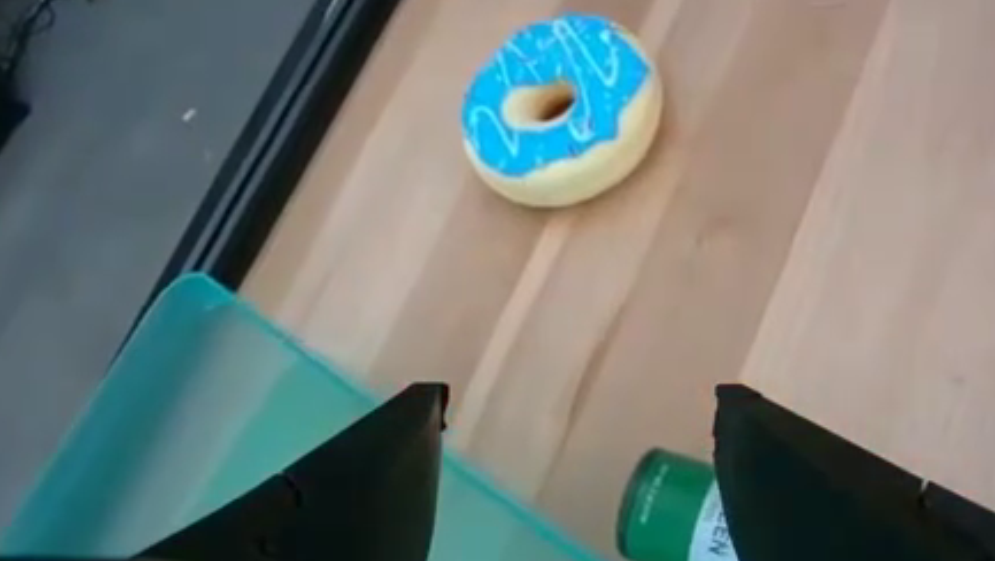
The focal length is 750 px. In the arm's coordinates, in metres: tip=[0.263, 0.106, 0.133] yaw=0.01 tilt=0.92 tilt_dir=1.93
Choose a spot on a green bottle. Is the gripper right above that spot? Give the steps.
Green bottle: pixel (685, 520)
Going straight down, the gripper lands at: (734, 554)
Error right in the image: about -0.007 m
Error up in the image: about 0.005 m
Image right, in the arm's axes = (cos(yaw), sin(yaw)) = (cos(0.01), sin(0.01)) = (1.000, 0.010)
Image up, in the arm's axes = (-sin(yaw), cos(yaw)) = (-0.010, 1.000)
Move = error right * image right + error up * image up = -0.007 * (1.000, 0.010) + 0.005 * (-0.010, 1.000) = (-0.007, 0.005) m
Goal = tip + move = (0.263, 0.106) + (-0.007, 0.005) = (0.256, 0.111) m
Length of the move = sqrt((-0.007)^2 + 0.005^2) = 0.009 m
Lined up (within 0.02 m)? 0.009 < 0.02, so yes
